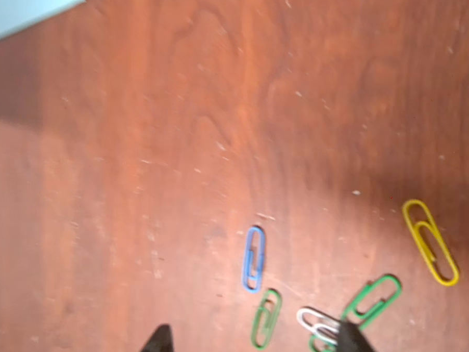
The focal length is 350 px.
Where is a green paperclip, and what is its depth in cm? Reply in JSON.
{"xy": [263, 309], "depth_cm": 15.2}
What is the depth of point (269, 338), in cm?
15.3
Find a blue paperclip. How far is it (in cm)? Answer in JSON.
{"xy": [253, 265], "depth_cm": 15.4}
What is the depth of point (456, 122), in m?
0.11
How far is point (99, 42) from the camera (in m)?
0.19
